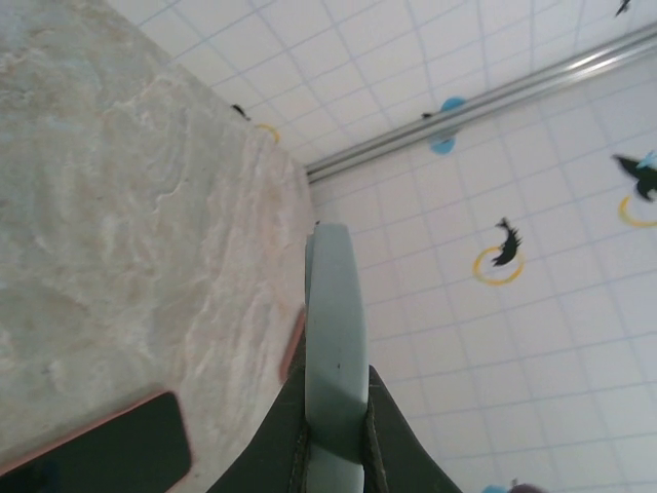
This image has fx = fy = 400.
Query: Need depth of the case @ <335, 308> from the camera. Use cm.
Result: 8.4
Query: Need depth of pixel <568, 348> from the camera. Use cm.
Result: 62.7
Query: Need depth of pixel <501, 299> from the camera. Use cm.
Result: 68.1
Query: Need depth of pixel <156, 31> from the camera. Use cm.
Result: 48.8
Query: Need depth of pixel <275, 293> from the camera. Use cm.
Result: 56.4
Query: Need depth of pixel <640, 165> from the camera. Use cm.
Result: 63.5
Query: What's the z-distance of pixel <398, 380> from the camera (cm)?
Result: 72.2
